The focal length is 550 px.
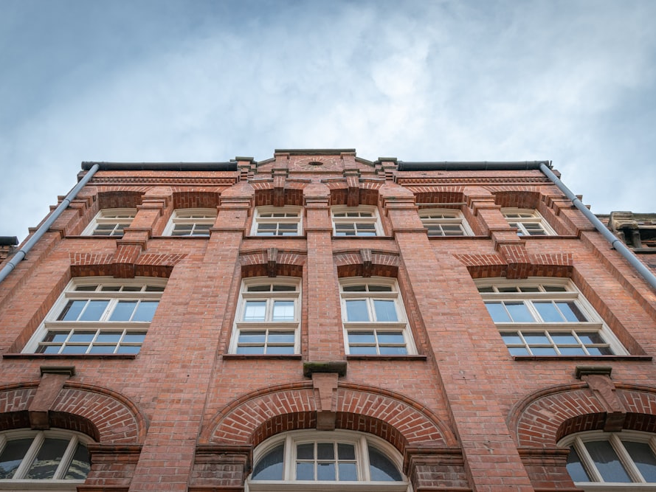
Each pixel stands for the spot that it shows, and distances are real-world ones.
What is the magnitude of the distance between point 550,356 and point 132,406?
6.73m

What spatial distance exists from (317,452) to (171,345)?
320 cm

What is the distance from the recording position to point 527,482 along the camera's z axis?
6810 millimetres

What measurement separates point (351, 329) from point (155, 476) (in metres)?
4.68

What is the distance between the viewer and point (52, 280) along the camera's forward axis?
38.8 ft

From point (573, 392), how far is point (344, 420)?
3.65 meters

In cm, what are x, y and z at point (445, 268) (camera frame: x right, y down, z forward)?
(254, 50, 1199)

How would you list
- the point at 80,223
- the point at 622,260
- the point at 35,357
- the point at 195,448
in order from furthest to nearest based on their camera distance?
the point at 80,223 → the point at 622,260 → the point at 35,357 → the point at 195,448

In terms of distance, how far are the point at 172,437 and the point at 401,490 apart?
314 cm

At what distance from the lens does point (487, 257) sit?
12747 mm

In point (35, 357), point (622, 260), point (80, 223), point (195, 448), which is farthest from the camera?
point (80, 223)

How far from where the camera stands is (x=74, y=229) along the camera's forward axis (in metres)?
14.5

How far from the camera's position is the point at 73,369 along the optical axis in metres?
8.79

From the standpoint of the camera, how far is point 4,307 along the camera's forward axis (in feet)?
35.1

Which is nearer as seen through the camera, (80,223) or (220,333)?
(220,333)

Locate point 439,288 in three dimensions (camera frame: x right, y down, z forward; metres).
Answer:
(2.19, 0.84, 10.88)

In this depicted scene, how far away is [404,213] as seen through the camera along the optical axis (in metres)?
14.5

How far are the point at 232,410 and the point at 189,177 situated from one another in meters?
10.5

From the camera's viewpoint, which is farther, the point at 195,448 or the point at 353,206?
the point at 353,206

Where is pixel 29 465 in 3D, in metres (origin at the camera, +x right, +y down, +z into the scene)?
(-4.12, 3.04, 7.70)

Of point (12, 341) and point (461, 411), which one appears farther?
point (12, 341)

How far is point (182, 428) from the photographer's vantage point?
762 centimetres

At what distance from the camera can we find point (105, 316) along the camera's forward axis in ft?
36.5
